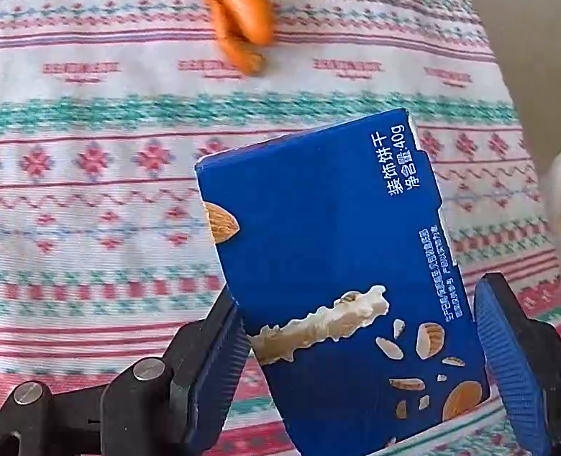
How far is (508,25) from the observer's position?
2.642ft

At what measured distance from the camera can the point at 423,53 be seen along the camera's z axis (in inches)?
10.56

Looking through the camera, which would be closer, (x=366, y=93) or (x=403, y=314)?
(x=403, y=314)

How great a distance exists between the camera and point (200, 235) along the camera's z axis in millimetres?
206

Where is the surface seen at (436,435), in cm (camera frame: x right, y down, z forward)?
(7.4, 11.0, 20.1)

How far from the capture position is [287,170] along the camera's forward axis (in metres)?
0.105

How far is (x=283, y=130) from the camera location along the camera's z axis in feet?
0.754

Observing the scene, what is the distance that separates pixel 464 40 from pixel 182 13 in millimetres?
207

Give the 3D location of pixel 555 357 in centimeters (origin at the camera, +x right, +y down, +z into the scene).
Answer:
(5.2, 2.8, 7.2)

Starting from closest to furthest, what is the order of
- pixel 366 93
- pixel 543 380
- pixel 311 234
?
pixel 543 380 < pixel 311 234 < pixel 366 93

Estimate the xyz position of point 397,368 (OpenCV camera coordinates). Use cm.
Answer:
(2.9, 3.8, 11.0)

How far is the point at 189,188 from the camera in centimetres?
21.1

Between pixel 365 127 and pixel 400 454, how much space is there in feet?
0.555

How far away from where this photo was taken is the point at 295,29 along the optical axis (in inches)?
9.82

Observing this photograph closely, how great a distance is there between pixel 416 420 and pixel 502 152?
220 millimetres

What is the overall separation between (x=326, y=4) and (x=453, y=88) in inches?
4.07

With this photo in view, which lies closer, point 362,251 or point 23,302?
point 362,251

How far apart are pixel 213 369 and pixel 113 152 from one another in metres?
0.150

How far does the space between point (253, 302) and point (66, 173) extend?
140 millimetres

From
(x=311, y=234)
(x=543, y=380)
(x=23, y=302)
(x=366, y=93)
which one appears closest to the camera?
(x=543, y=380)

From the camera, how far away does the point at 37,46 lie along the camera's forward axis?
208 mm

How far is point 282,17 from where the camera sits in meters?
0.249

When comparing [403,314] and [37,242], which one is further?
[37,242]
